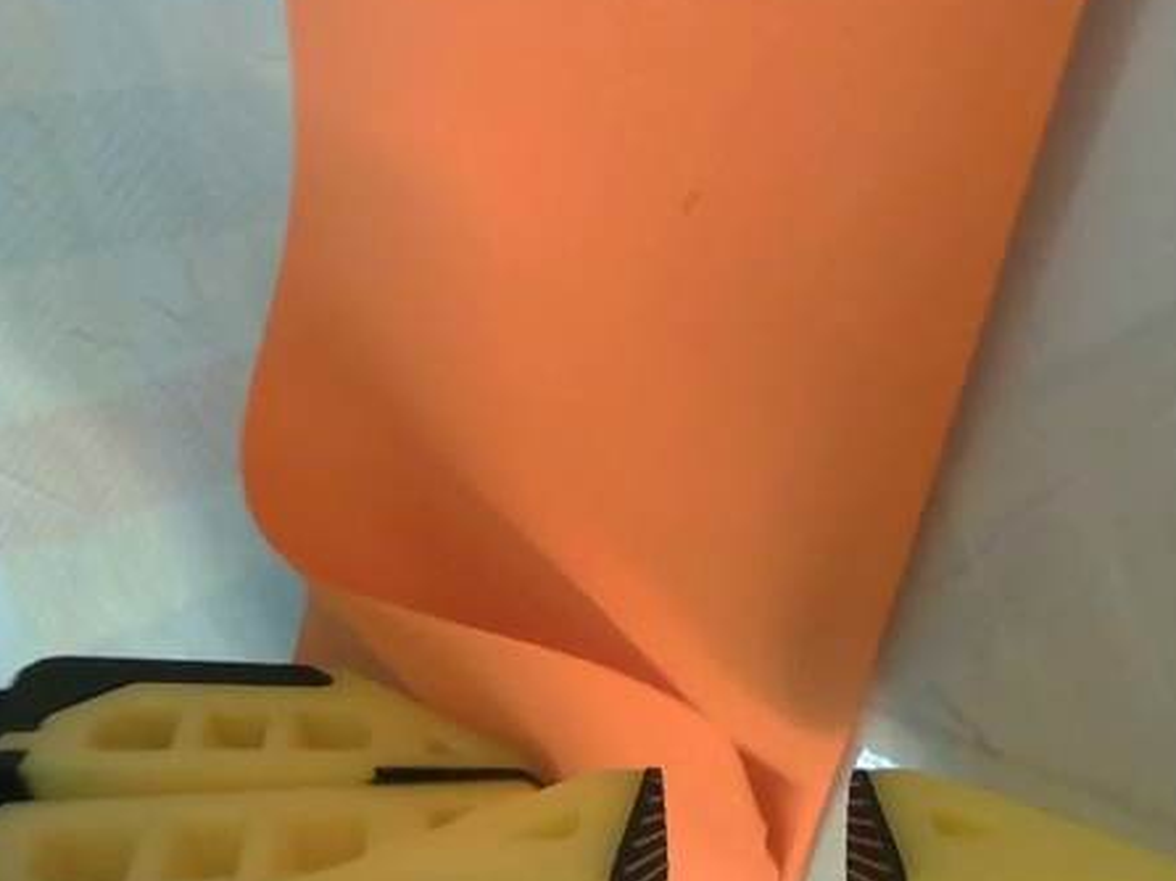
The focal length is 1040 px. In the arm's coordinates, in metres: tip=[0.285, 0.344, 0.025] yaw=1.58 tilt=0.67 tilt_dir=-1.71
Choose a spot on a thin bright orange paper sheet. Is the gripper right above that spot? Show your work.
Thin bright orange paper sheet: at (678, 77)
Where the gripper would land: (840, 743)
Gap right in the picture ≈ -0.016 m
Gap up in the picture ≈ 0.062 m
Picture right, in the arm's axes = (cos(yaw), sin(yaw)) = (cos(1.58), sin(1.58)) = (-0.009, 1.000)
Picture up, in the arm's axes = (-sin(yaw), cos(yaw)) = (-1.000, -0.009)
Move = gap right × picture right + gap up × picture up = -0.016 × (-0.009, 1.000) + 0.062 × (-1.000, -0.009) = (-0.062, -0.017) m
New position = tip + move = (0.285, 0.344) + (-0.062, -0.017) = (0.223, 0.327) m
Distance to move = √((-0.062)² + (-0.017)²) = 0.064 m
Lined up (within 0.02 m)? 0.064 ≥ 0.02, so no
